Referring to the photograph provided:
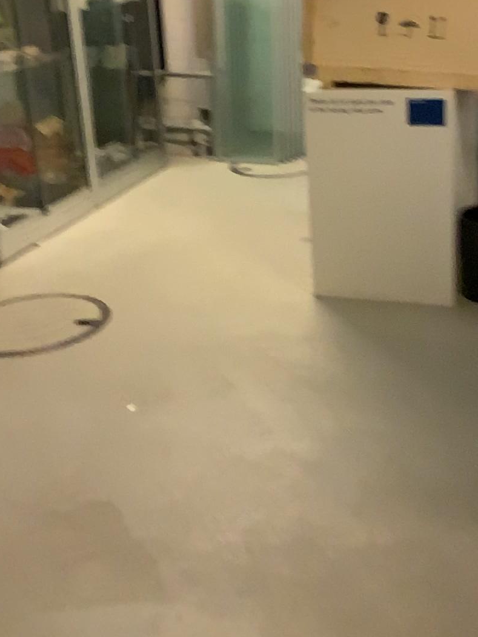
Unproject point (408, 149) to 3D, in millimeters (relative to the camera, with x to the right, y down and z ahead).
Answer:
(662, -664, 3744)

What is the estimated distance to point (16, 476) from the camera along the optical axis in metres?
2.94

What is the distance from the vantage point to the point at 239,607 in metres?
2.31

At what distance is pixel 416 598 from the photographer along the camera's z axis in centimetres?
229

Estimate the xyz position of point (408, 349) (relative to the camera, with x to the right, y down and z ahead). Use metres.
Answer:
(0.62, 0.11, 3.57)

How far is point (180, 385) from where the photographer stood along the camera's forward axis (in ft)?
11.2

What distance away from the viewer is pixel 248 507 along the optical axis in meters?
2.68

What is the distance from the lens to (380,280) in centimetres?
395

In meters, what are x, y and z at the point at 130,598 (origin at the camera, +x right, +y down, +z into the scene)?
(-0.25, 0.66, 2.39)

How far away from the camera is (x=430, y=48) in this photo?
356 centimetres

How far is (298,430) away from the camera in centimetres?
305

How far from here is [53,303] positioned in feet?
13.7
